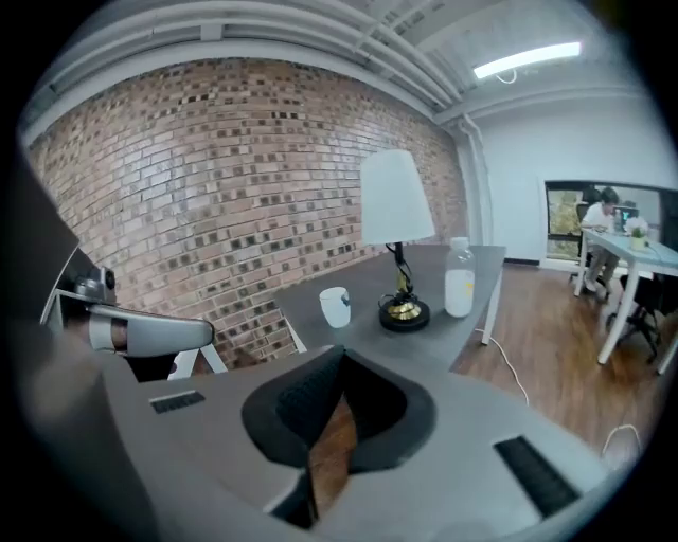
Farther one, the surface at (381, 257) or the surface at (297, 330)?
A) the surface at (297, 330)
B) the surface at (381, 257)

B)

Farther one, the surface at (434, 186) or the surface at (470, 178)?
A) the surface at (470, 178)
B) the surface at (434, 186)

A)

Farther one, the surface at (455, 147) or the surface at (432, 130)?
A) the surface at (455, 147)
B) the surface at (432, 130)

A)

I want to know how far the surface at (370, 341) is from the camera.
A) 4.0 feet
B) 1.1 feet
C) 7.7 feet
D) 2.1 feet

B)

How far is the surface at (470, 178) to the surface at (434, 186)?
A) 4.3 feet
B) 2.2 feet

A)

